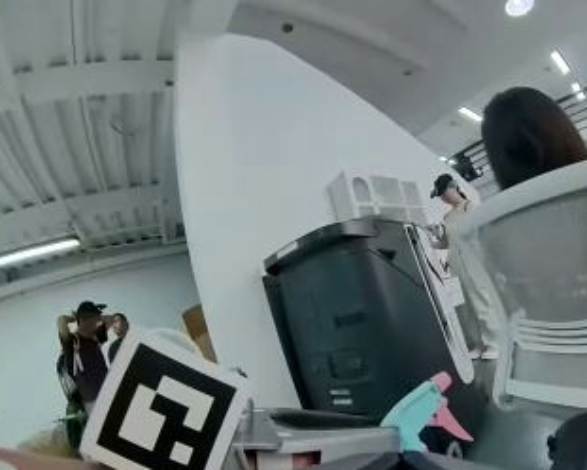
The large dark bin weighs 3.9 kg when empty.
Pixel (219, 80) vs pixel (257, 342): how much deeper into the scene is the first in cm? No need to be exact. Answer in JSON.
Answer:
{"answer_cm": 39}
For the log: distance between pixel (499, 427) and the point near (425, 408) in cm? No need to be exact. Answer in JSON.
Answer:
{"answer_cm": 112}
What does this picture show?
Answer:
It shows a tilted view of a white-walled indoor space with a large dark bin, a pale mesh-backed chair, a black-and-white square marker in front and several people in the background.
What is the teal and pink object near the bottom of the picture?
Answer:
It looks like the trigger spray head of a spray bottle.
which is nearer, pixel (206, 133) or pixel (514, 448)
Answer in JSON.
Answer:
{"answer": "pixel (514, 448)"}
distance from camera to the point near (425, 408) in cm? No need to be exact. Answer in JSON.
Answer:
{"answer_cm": 18}
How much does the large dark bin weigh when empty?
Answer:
3.9 kg
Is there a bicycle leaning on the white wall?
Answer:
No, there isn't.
